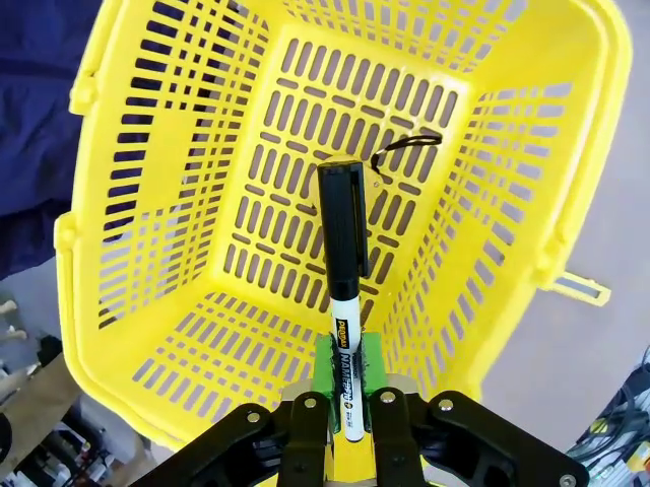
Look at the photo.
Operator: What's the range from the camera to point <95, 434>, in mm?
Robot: 2004
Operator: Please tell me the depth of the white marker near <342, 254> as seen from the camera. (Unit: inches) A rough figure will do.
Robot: 5
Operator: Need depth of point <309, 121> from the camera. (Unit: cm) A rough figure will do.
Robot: 32
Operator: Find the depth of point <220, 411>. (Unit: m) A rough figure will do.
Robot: 0.25
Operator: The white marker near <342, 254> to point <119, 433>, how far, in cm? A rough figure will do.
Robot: 255
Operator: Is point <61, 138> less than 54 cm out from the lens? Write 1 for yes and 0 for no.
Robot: 1
